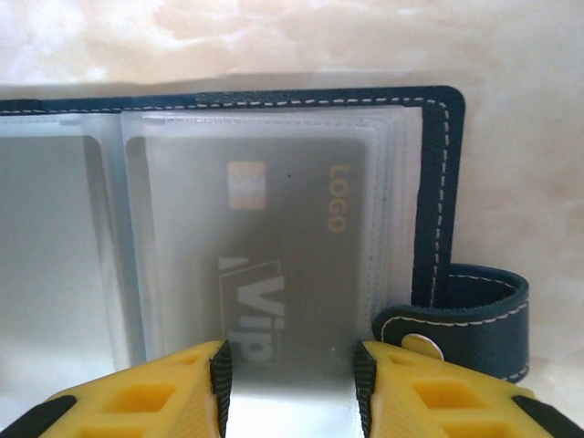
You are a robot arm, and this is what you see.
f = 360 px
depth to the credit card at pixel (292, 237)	85 mm.
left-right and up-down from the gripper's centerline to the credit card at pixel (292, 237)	1 mm left; 32 mm up.
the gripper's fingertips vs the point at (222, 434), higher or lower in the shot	Higher.
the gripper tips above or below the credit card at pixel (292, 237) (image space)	Below.
